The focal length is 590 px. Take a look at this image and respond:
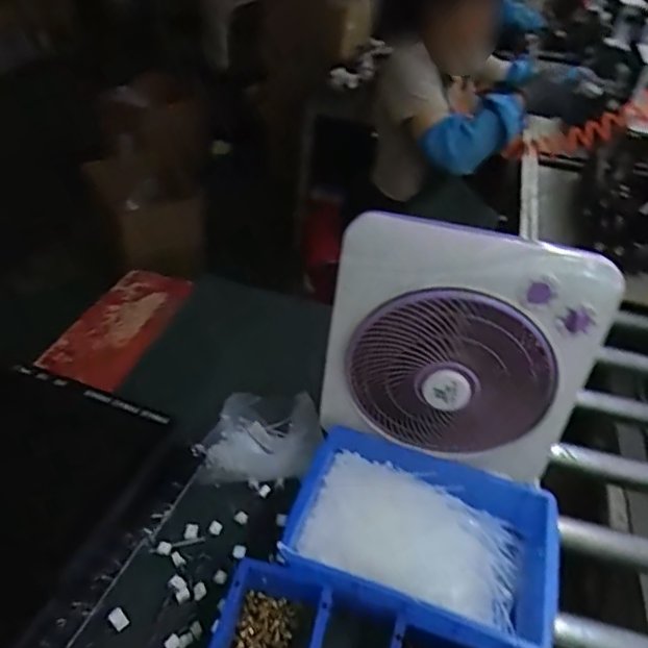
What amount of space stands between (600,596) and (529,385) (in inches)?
26.39

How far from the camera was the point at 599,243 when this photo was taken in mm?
1410

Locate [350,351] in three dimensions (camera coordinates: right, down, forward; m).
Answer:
(0.035, 0.037, 0.787)

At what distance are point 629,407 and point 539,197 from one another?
0.852 m

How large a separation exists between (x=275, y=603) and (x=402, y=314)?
0.363m

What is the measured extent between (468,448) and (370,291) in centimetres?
27.2

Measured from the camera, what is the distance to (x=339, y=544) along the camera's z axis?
27.53 inches

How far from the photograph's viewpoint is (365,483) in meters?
0.765

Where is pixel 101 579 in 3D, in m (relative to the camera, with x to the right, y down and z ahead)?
(-0.246, 0.283, 0.652)

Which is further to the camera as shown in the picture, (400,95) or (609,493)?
(400,95)

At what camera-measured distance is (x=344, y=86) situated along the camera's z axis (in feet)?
7.627

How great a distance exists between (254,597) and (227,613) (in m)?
0.050

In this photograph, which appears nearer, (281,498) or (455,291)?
(455,291)

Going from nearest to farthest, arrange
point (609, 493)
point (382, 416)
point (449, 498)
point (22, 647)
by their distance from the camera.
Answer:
point (22, 647), point (449, 498), point (382, 416), point (609, 493)

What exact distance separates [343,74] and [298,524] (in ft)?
6.602

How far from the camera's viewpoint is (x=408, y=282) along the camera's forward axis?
2.368 feet

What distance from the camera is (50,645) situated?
58.6 centimetres

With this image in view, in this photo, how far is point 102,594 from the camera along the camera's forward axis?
2.118ft

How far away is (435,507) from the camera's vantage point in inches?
29.21

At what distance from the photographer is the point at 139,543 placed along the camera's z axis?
696mm

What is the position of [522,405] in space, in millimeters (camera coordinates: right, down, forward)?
(258, 106, 768)

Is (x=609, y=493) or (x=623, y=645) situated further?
(x=609, y=493)

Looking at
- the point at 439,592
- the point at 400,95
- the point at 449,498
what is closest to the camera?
the point at 439,592
